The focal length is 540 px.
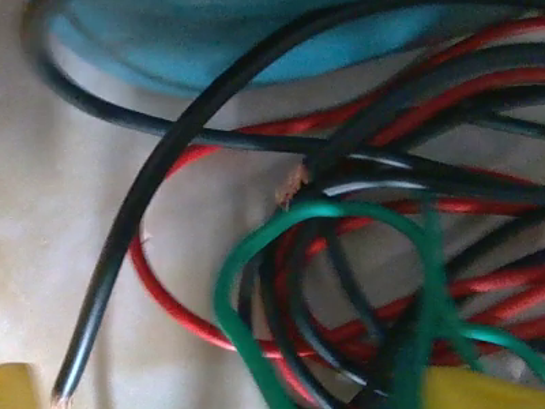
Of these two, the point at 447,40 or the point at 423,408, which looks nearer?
the point at 423,408

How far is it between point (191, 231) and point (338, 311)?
36mm

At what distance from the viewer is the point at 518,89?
0.375 feet

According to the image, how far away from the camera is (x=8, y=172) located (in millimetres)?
110

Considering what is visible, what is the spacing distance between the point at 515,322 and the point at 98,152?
97 millimetres

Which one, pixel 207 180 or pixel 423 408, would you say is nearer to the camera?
pixel 423 408

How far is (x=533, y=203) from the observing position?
11.0 cm

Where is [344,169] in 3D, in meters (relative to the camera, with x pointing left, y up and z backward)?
(-0.014, 0.007, -0.106)

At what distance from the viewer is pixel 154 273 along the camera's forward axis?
0.367 feet

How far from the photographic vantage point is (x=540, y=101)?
11.6 cm

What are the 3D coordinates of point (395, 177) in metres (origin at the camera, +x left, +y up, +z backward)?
(-0.023, 0.005, -0.106)

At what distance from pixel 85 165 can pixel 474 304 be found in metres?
0.089

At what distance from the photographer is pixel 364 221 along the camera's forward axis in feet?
0.382

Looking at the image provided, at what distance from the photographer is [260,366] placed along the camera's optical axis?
10.2 cm

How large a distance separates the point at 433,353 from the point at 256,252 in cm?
4.0

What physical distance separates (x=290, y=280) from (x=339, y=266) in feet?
0.037

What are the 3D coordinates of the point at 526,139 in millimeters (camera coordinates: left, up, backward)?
(-59, 15, -130)

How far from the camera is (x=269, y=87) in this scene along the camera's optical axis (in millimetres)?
121

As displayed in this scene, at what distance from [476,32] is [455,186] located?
41 millimetres

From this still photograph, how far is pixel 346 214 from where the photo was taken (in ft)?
0.350
